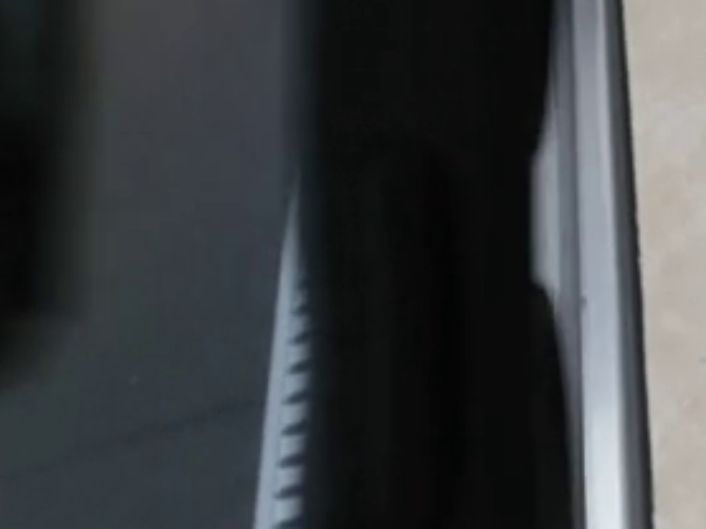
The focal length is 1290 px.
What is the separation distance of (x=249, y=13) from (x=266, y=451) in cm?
21.1

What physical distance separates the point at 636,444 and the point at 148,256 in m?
0.240

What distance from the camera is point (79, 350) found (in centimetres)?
50.3

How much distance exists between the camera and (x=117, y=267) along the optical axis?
51.3 centimetres

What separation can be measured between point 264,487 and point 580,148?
0.143 m

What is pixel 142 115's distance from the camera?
1.824ft

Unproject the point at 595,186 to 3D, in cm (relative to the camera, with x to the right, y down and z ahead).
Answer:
(7.1, -2.3, 37.2)

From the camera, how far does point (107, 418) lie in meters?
0.471

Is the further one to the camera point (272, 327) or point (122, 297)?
point (122, 297)

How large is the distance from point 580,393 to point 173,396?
0.544ft

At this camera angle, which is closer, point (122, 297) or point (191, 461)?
point (191, 461)

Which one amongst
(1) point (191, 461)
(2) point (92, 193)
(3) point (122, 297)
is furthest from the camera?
(2) point (92, 193)

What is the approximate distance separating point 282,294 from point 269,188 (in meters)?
0.050

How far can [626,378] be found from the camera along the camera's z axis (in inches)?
13.15

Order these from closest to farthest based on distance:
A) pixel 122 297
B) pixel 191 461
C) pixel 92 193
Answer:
pixel 191 461 → pixel 122 297 → pixel 92 193

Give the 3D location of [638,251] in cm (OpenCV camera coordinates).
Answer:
(7.9, -0.4, 35.1)

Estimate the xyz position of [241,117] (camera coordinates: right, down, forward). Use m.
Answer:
(-0.044, -0.057, 0.505)

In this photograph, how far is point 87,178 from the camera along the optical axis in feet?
1.844

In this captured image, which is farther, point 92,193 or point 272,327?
point 92,193

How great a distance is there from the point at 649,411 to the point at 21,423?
0.278 meters

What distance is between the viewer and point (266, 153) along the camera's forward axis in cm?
48.2

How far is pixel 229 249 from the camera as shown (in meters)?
0.470

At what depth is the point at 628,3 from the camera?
39.9cm
